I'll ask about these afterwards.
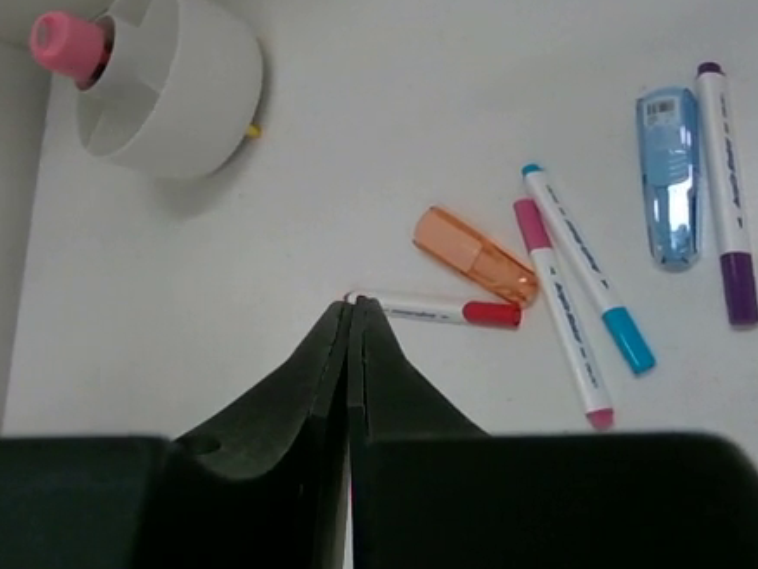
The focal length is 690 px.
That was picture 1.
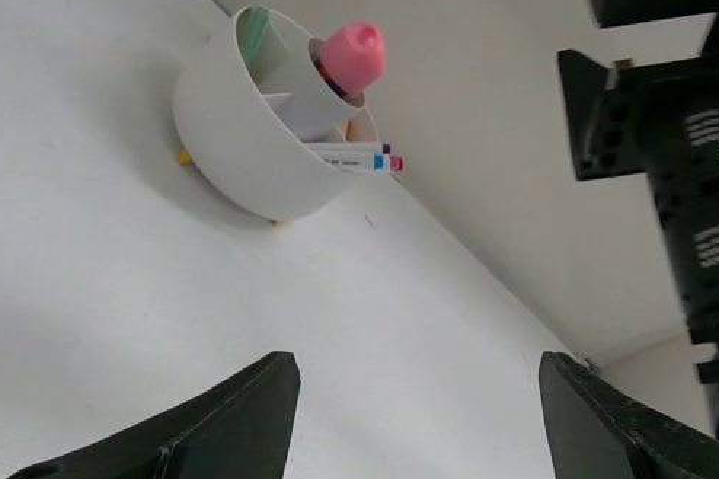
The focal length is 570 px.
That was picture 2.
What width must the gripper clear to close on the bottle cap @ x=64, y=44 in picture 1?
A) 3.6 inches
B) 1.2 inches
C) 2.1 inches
C
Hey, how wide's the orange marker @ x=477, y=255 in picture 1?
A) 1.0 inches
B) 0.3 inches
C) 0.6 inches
A
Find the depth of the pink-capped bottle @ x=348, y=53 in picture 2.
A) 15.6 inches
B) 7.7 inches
A
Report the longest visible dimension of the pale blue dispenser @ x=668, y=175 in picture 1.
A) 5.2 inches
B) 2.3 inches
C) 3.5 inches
C
